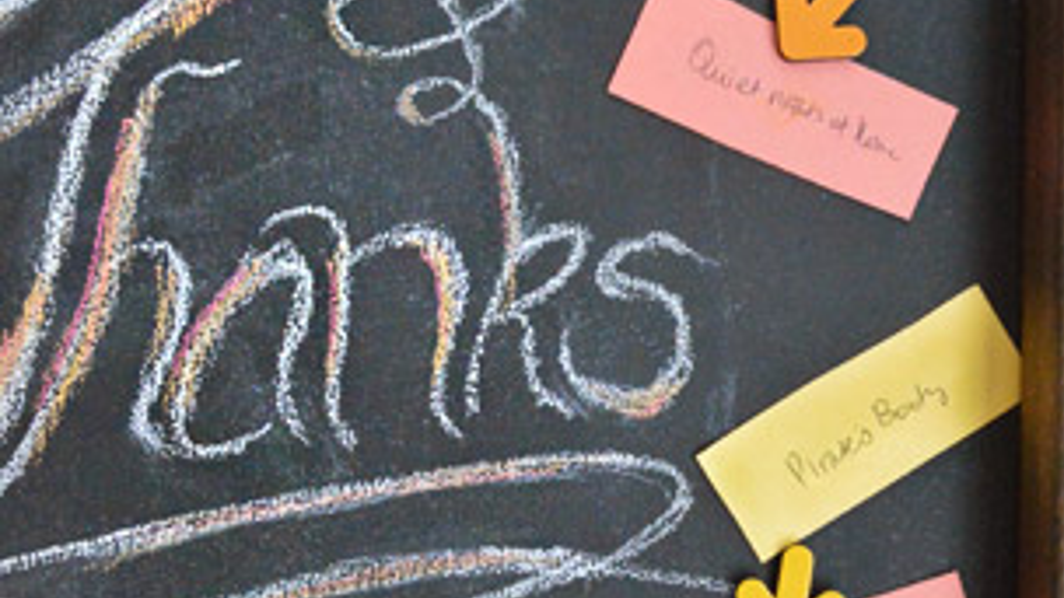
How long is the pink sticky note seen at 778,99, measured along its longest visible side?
Roughly 7.3 cm at its longest.
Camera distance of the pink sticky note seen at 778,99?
Estimated at 56.3 cm.
